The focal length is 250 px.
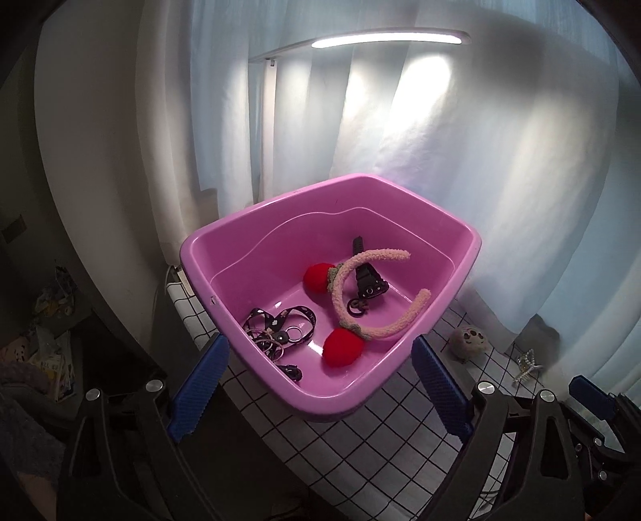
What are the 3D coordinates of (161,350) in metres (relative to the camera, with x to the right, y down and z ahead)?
(-0.484, 0.248, 0.601)

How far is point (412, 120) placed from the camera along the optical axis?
31.5 cm

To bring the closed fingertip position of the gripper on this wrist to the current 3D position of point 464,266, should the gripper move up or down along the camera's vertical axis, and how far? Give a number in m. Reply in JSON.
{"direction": "up", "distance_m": 0.037}

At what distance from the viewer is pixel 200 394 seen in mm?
78

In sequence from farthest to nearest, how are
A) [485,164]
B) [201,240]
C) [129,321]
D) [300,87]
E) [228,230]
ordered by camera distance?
[129,321], [300,87], [485,164], [228,230], [201,240]

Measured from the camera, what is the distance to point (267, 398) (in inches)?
11.62

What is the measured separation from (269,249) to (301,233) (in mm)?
59

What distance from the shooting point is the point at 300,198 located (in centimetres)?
34.6

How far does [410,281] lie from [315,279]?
0.574 feet

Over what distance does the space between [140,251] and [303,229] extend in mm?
362

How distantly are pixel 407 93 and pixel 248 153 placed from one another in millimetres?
318

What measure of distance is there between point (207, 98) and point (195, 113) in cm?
3.9

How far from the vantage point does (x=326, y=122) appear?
1.599 ft

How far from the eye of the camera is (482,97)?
24.8 cm

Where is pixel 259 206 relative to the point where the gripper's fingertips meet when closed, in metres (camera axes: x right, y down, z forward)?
(-0.079, -0.114, 0.174)

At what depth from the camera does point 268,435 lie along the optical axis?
0.26 meters

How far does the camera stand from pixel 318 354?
356 mm

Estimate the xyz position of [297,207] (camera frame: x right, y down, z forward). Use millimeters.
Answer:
(-34, -89, 350)

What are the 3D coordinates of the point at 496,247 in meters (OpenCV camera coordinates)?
(0.295, -0.036, 0.335)

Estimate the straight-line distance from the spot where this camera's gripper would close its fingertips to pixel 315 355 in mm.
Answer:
244

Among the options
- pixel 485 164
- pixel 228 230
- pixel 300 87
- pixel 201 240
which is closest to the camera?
pixel 201 240

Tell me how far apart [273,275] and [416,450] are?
34.3cm

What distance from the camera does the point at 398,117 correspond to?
0.33 metres

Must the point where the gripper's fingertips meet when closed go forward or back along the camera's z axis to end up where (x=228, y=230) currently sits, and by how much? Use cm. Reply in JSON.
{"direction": "forward", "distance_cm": 15.1}

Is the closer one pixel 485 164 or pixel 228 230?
pixel 228 230

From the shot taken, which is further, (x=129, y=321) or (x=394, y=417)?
(x=129, y=321)
